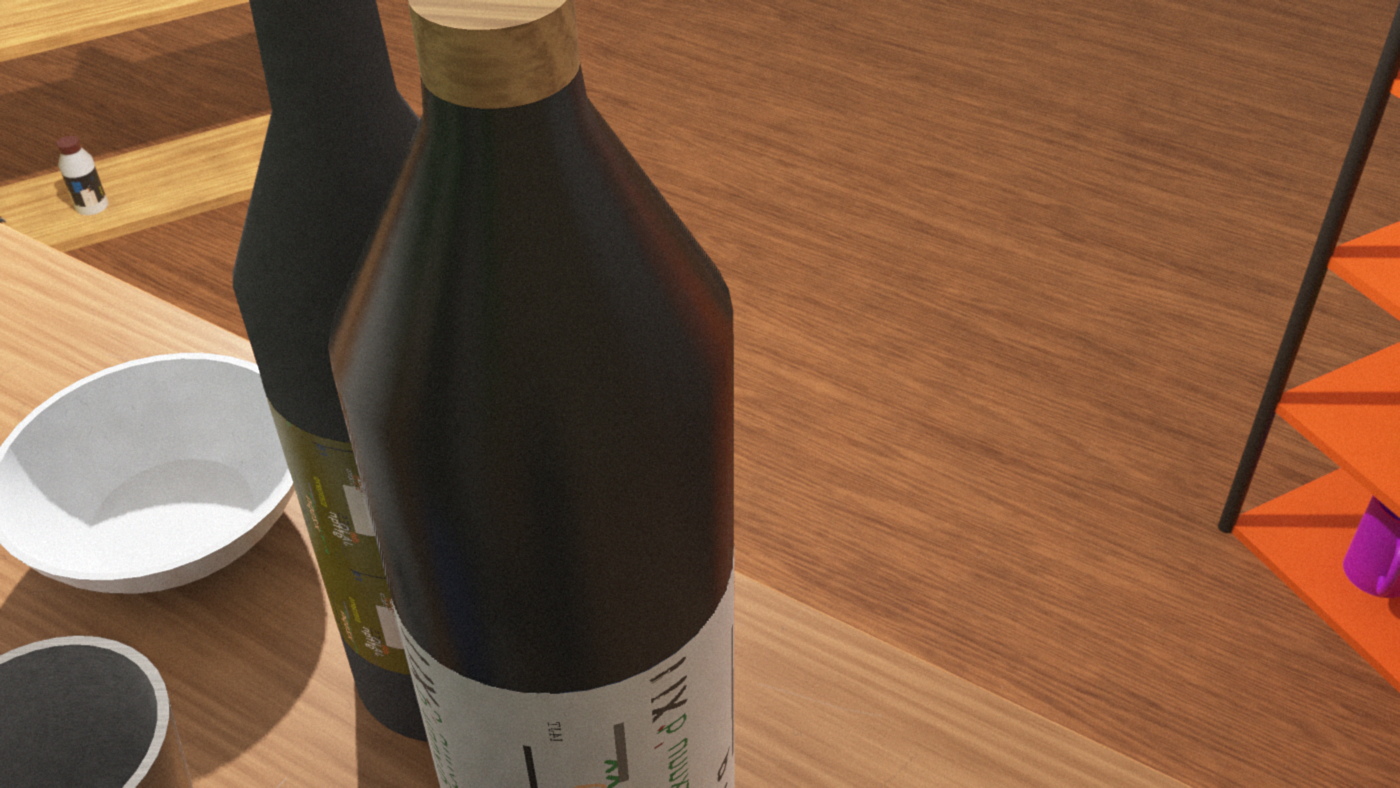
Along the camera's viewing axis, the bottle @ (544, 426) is 28.2 cm out.
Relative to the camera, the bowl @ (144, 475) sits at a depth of 59.9 cm.
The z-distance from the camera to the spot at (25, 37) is 188.7 cm.
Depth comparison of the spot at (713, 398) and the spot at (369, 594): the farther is the spot at (369, 594).
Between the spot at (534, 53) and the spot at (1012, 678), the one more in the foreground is the spot at (534, 53).
